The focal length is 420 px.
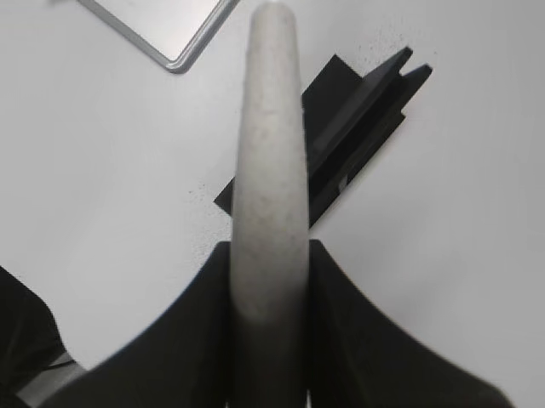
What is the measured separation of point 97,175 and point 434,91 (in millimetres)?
289

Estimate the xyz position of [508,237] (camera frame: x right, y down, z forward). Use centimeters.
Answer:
(20.0, 4.2, 36.0)

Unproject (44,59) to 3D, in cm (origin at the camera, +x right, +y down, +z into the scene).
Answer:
(-18.6, -10.5, 34.2)

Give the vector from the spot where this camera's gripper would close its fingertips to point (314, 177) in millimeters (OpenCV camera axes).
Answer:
(24, -32, 111)

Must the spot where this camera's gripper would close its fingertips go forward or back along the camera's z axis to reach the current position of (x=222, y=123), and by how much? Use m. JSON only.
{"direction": "forward", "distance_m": 0.227}

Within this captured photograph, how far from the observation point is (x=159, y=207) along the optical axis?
0.355 metres

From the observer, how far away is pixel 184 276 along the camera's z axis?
1.188 feet

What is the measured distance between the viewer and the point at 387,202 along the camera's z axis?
0.356 metres

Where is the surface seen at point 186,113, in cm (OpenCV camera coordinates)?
(-7.3, -6.2, 34.7)

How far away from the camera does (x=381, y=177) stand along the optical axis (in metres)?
0.354

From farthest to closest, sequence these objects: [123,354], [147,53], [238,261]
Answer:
[147,53] > [238,261] > [123,354]

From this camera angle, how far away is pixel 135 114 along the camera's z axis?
1.138ft

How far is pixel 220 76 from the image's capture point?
1.130 ft

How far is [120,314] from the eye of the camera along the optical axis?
36.5cm

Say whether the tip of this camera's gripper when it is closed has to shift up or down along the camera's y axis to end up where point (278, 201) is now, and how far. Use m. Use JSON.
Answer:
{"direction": "up", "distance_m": 0.022}

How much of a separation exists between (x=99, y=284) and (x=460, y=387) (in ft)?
1.166

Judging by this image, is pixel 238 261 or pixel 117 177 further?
pixel 117 177

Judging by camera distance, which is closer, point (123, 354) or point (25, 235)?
point (123, 354)

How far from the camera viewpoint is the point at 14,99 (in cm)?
34.5

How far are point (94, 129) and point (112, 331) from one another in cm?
17.4

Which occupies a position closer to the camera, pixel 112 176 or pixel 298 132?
pixel 298 132

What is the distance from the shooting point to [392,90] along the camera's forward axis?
0.777ft

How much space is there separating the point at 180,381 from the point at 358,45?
1.072ft

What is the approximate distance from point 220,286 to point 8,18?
356 millimetres

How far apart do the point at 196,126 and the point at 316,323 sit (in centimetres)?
27.9

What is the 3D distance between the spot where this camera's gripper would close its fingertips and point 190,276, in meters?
0.257

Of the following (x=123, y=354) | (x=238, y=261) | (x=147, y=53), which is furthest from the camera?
(x=147, y=53)
